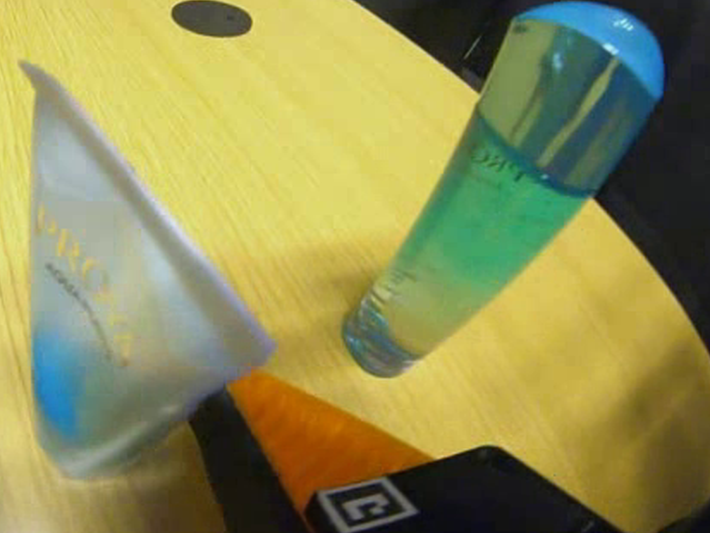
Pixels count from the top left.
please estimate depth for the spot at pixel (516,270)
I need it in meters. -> 0.151
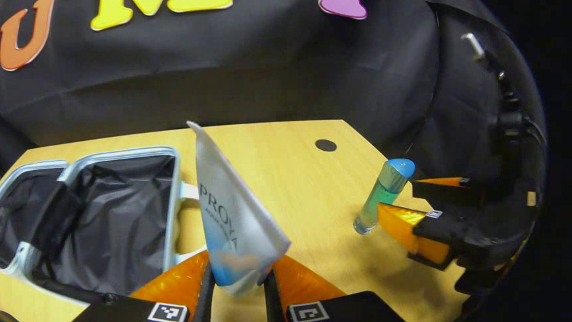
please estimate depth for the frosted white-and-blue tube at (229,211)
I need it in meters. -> 0.085
